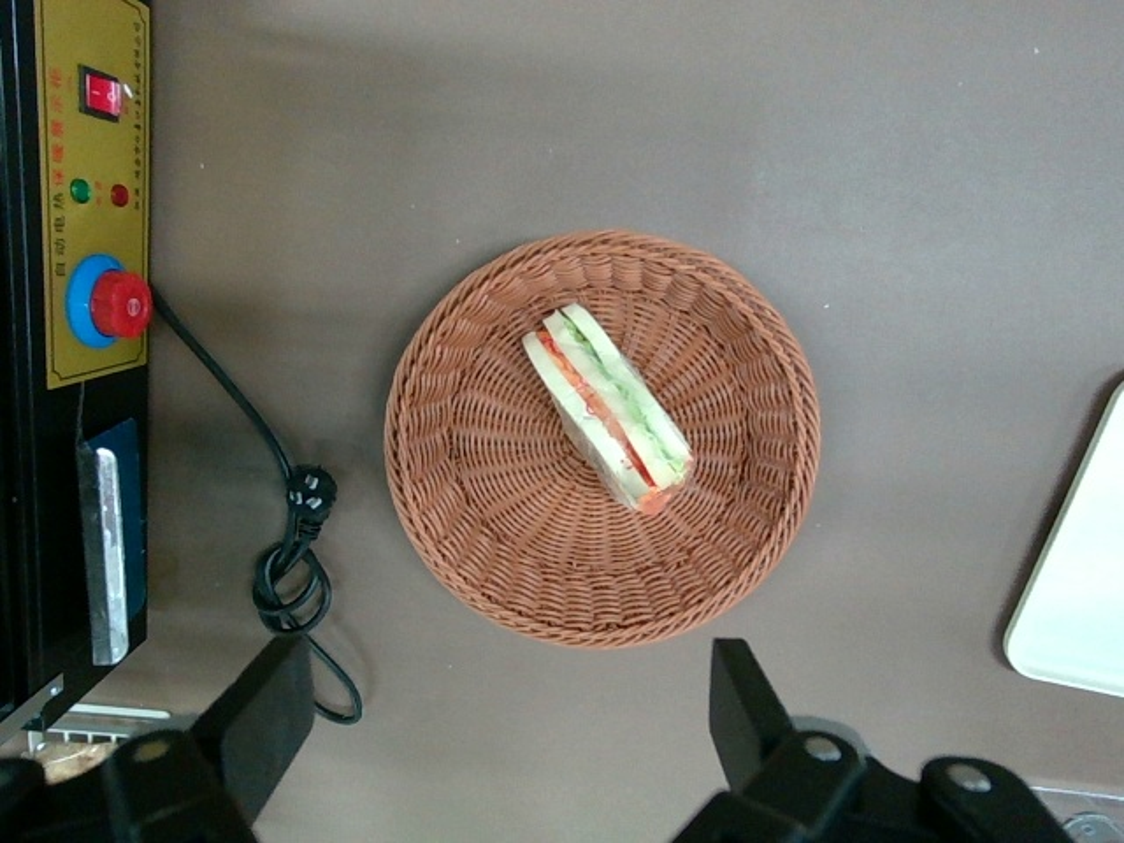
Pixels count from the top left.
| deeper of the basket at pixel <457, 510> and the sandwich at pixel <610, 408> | the basket |
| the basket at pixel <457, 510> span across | 29.3 cm |
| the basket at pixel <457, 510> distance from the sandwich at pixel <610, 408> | 16.0 cm |
